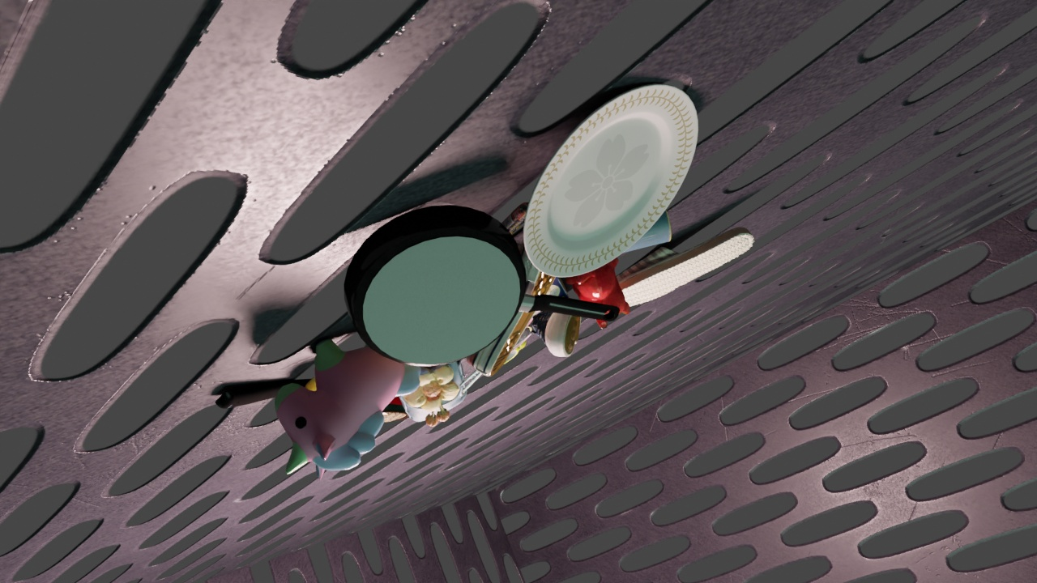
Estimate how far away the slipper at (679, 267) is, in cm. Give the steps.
Edges: (623, 296), (753, 236)
Physical size across the line of sight ≈ 24.2 cm
Size in pixels = √((753 − 623)² + (296 − 236)²) = 143 px
Focal length ≈ 740 px
Distance = focal length × physical size ÷ size in pixels = 740 × 24.2 ÷ 143 = 125.2 cm
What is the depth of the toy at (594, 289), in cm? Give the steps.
Edges: (584, 273), (606, 326)
Physical size across the line of sight ≈ 8.8 cm
Size in pixels = √((606 − 584)² + (326 − 273)²) = 57 px
Distance = focal length × physical size ÷ size in pixels = 740 × 8.8 ÷ 57 = 114.2 cm
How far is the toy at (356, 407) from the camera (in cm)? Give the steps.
Edges: (279, 390), (415, 390)
Physical size across the line of sight ≈ 18.3 cm
Size in pixels = 415 − 279 = 136 px
Distance = focal length × physical size ÷ size in pixels = 740 × 18.3 ÷ 136 = 99.6 cm
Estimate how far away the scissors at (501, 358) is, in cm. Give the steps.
Edges: (534, 313), (461, 393)
Physical size across the line of sight ≈ 16.7 cm
Size in pixels = √((534 − 461)² + (393 − 313)²) = 108 px
Distance = focal length × physical size ÷ size in pixels = 740 × 16.7 ÷ 108 = 114.4 cm
